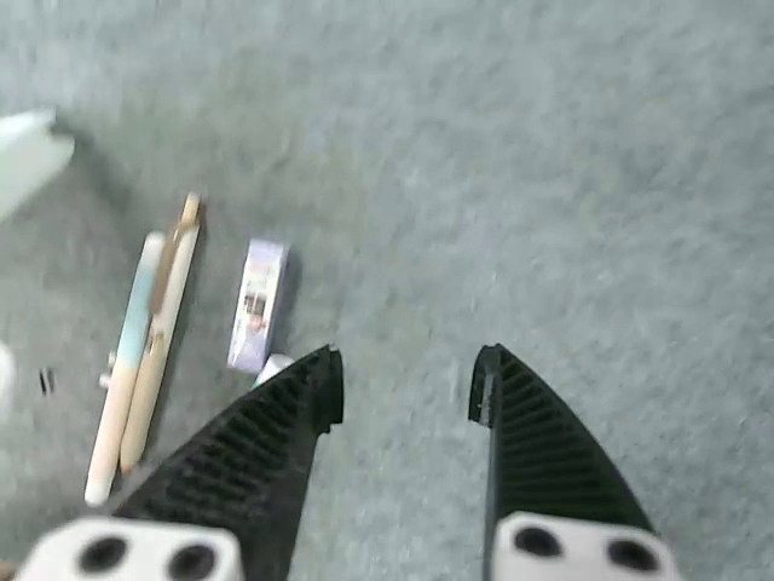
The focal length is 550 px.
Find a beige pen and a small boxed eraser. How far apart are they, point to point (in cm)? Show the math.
Beige pen: at (182, 241), depth: about 25.1 cm
Small boxed eraser: at (267, 257), depth: about 24.3 cm
Offset in the image plane: about 4.1 cm
Depth offset = 25.1 - 24.3 = 0.8 cm
Distance = sqrt(offset in the image plane^2 + depth offset^2) = sqrt(4.1^2 + 0.8^2) = 4.2 cm
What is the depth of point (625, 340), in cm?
25.7
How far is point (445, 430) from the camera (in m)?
0.268
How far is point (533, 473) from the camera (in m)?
0.089
